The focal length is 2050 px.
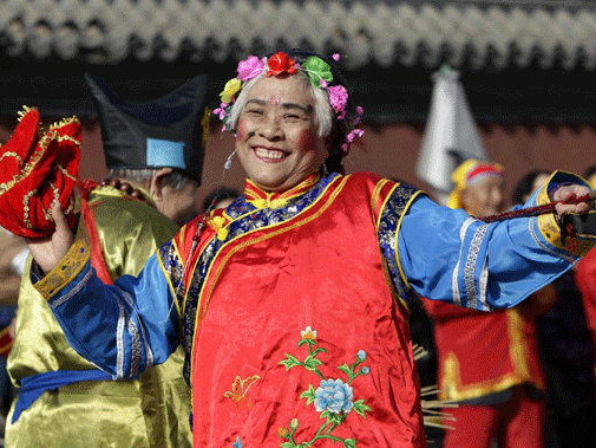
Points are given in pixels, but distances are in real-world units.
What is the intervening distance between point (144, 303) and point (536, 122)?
49.4 feet

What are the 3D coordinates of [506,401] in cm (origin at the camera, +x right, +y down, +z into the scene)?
(106, 90, 1042)

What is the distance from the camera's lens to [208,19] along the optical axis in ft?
63.0

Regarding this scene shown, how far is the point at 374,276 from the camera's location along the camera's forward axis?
5192 millimetres

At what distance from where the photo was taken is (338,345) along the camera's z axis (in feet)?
16.7

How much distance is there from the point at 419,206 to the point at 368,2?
16.4m

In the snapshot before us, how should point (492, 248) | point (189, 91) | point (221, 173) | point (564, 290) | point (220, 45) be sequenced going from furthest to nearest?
point (220, 45), point (564, 290), point (189, 91), point (221, 173), point (492, 248)

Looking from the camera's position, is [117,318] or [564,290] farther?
[564,290]

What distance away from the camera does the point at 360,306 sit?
514 cm

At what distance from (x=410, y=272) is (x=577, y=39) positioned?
15.6m

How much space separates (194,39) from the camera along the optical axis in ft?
60.7

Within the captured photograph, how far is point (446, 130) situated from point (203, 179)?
815 cm

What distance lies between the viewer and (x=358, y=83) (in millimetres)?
19548

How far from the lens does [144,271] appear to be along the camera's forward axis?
5898 mm

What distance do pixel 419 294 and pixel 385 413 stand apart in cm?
44

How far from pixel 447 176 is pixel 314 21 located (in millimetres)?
4415

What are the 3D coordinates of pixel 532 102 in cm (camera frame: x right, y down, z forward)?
(235, -121, 2047)

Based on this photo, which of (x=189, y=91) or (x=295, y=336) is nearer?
(x=295, y=336)

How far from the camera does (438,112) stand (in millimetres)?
17206

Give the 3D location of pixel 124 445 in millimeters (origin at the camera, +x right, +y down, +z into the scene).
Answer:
(-581, 739, 6866)

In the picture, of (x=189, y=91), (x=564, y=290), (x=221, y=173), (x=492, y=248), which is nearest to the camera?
(x=492, y=248)

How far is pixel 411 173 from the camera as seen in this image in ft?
65.0

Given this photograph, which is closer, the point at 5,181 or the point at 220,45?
the point at 5,181
